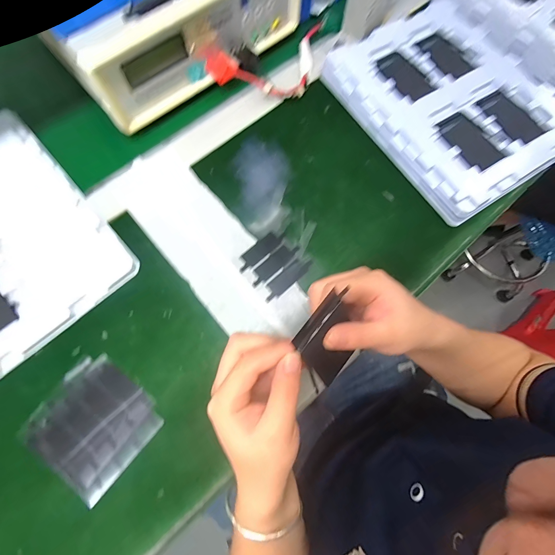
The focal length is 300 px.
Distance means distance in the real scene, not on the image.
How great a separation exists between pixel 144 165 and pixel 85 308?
0.186m

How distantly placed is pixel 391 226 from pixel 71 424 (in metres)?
0.395

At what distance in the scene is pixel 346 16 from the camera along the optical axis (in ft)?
1.386

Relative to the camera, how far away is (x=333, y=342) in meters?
0.214

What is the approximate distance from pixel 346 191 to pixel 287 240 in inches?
3.94

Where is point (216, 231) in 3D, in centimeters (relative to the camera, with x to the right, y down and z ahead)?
(-7.1, -5.3, 35.2)

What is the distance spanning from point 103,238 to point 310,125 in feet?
0.957

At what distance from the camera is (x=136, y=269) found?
334 mm

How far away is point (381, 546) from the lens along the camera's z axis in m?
0.223

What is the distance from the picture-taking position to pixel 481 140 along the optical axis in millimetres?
375

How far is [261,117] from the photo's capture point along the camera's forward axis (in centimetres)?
39.0

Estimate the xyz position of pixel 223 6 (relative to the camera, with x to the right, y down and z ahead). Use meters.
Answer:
(-0.062, -0.310, 0.343)

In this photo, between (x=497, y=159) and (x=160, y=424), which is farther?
(x=497, y=159)

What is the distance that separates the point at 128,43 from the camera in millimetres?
307

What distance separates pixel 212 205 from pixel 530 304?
123.7cm

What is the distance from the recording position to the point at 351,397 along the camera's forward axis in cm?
50.8

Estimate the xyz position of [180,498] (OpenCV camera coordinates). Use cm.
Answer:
(-8.9, 20.2, 27.5)

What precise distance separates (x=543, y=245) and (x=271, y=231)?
794mm

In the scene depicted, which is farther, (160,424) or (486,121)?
(486,121)

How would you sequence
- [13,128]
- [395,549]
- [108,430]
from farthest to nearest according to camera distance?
[13,128], [108,430], [395,549]

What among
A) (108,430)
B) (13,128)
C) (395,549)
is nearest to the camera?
(395,549)

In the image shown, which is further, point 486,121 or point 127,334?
point 486,121

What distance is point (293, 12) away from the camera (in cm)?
40.1
